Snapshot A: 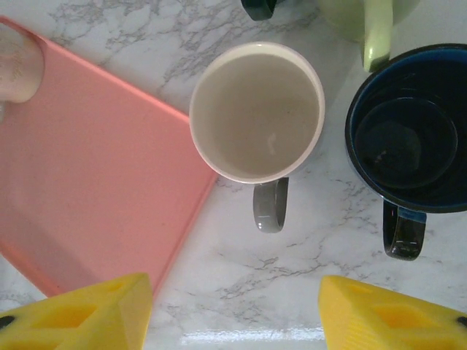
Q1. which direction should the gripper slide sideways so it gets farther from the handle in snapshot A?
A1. left

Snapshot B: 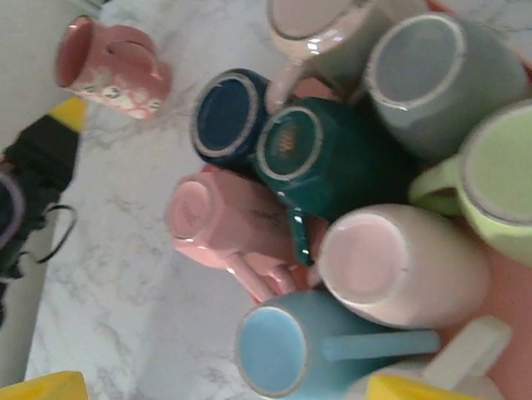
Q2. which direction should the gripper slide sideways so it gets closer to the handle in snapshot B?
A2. right

